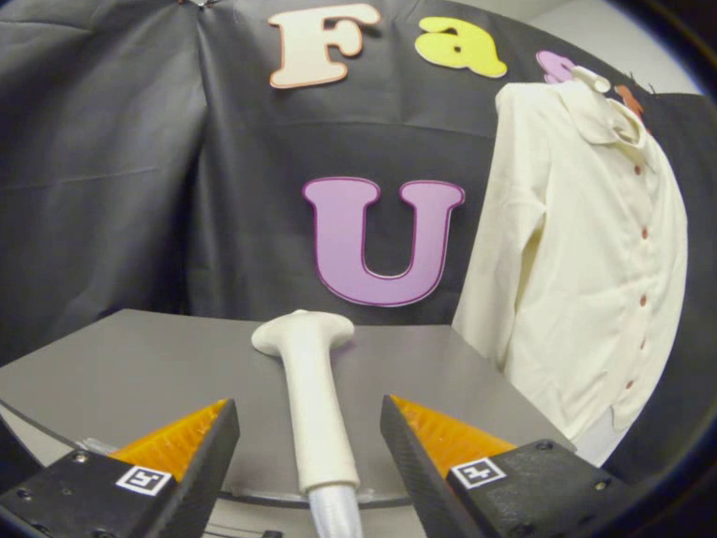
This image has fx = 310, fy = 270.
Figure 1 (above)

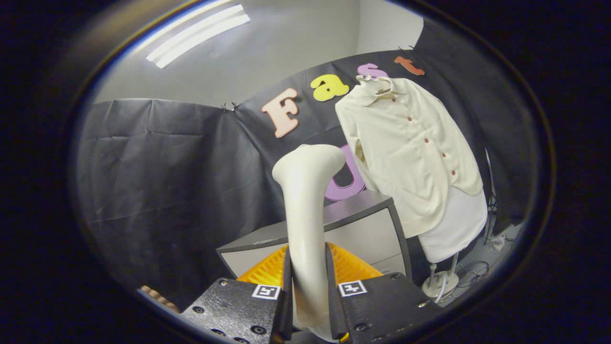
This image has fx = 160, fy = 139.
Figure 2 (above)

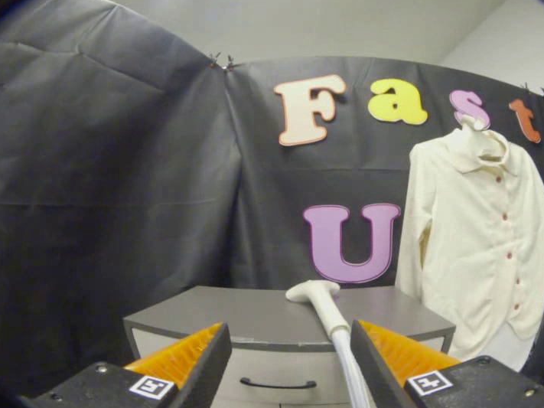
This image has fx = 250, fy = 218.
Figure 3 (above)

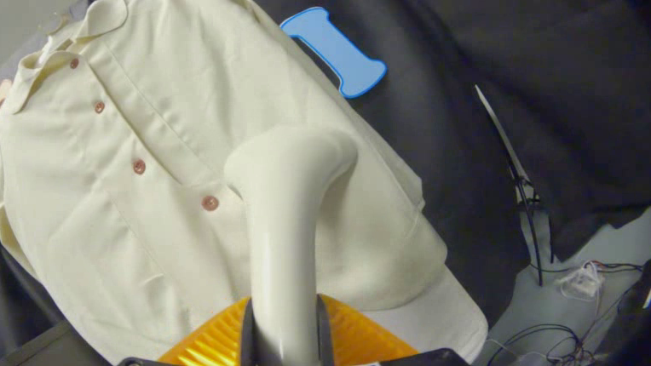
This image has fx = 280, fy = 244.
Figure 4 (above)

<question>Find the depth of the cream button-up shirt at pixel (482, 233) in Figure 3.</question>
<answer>38.1 cm or so.</answer>
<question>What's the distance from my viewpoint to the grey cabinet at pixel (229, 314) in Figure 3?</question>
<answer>40.4 cm, roughly.</answer>
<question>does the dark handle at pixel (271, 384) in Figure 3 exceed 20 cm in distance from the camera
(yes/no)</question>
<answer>yes</answer>
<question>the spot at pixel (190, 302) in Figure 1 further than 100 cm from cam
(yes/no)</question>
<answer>no</answer>
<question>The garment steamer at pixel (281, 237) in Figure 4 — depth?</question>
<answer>Looks like 13.2 cm.</answer>
